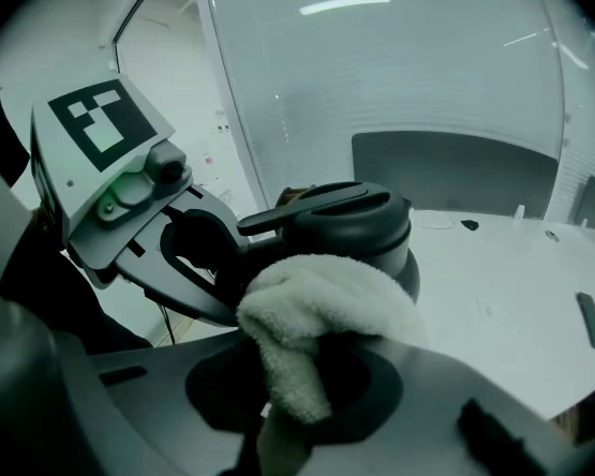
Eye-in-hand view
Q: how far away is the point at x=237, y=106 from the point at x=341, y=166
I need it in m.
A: 0.456
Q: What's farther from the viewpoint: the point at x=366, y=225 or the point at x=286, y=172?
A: point at x=286, y=172
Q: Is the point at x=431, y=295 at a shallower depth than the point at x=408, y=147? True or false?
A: True
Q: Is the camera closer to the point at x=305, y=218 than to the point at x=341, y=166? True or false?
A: True
